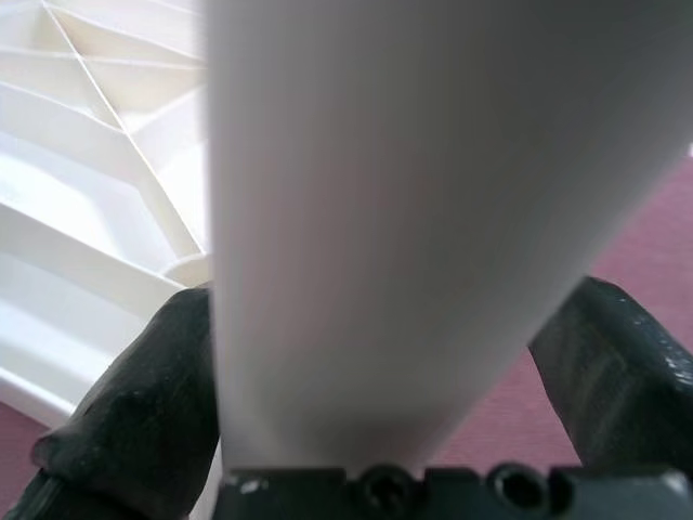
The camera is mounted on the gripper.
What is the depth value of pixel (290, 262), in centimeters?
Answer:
6.9 cm
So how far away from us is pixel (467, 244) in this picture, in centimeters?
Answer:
6.0 cm
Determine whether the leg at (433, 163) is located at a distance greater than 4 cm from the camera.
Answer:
Yes
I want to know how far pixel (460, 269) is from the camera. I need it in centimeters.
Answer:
6.2 cm
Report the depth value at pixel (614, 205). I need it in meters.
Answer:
0.061 m
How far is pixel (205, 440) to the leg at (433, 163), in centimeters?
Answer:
5.4 cm
